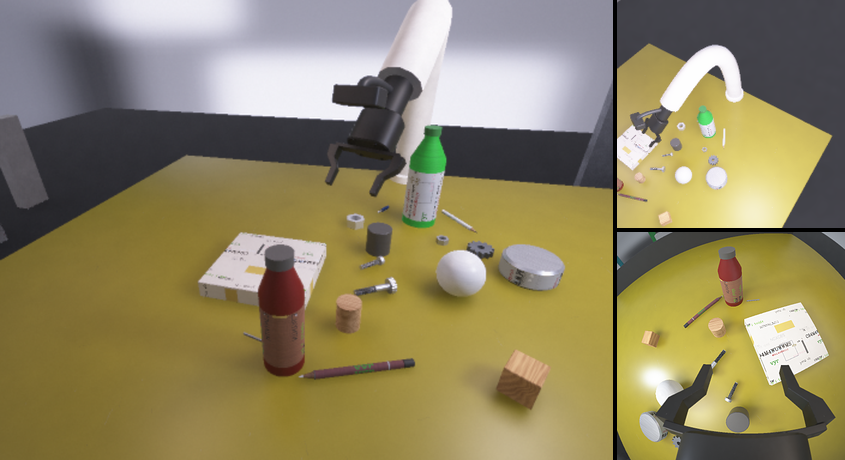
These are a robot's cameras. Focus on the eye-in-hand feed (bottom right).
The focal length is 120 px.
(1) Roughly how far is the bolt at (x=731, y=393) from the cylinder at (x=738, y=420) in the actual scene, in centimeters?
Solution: 6.0
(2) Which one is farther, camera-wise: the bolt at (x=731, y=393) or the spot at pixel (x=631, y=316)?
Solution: spot at pixel (x=631, y=316)
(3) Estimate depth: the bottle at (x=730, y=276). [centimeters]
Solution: 19.8
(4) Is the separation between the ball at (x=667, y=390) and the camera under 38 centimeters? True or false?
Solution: True
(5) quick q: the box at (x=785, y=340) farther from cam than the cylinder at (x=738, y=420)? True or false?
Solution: True
